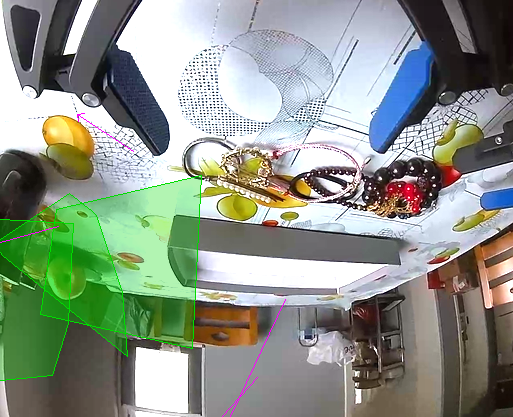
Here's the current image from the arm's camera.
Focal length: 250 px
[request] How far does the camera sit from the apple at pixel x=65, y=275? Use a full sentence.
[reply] The picture puts the apple at pixel x=65, y=275 at a depth of 36.3 centimetres.
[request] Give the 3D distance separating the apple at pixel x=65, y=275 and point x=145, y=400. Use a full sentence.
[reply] From the apple at pixel x=65, y=275 to point x=145, y=400 it is 131.1 centimetres.
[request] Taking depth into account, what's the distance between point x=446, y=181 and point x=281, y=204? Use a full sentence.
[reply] Measured point to point, point x=446, y=181 and point x=281, y=204 are 17.2 centimetres apart.
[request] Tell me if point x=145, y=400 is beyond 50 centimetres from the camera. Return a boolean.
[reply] True
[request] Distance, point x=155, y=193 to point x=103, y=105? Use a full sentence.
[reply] The segment joining point x=155, y=193 and point x=103, y=105 has a length of 16.5 centimetres.
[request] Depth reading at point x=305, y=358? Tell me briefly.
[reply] Looking through the camera, point x=305, y=358 is about 134.4 centimetres away.
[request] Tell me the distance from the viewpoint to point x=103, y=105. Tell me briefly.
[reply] In camera coordinates, point x=103, y=105 has a depth of 7.2 centimetres.
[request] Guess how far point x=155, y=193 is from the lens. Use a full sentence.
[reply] From where the picture was taken, point x=155, y=193 is about 23.0 centimetres away.
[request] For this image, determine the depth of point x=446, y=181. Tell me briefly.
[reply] The range from the camera to point x=446, y=181 is 19.5 centimetres.
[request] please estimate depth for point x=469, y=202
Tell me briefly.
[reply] Judging by eye, point x=469, y=202 is 22.2 centimetres from the camera.
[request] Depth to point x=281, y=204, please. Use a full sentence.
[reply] Seen from the camera, point x=281, y=204 lies at a depth of 24.5 centimetres.
